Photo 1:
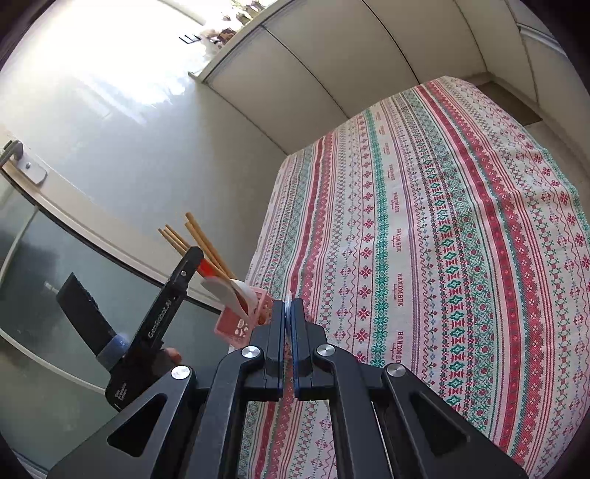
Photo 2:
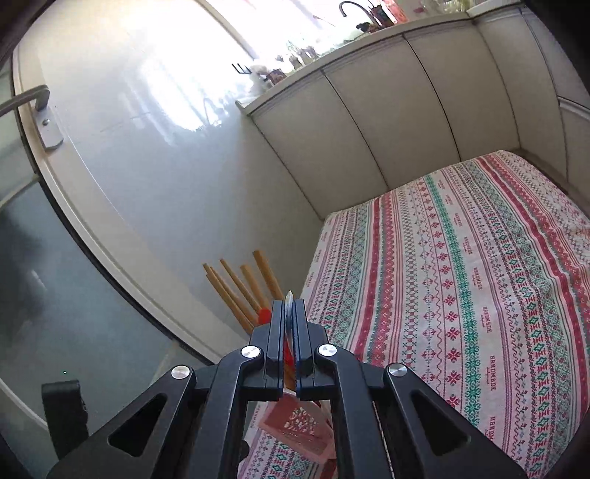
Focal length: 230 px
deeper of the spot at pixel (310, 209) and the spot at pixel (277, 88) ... the spot at pixel (310, 209)
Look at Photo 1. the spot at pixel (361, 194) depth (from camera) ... 37.2 cm
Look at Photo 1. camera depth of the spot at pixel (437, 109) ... 31.5 cm
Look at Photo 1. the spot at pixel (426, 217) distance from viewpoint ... 26.1 cm
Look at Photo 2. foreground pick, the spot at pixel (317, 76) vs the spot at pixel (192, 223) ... the spot at pixel (192, 223)
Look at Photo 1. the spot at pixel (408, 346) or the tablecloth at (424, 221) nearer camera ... the spot at pixel (408, 346)
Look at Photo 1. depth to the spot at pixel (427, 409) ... 4.7 cm
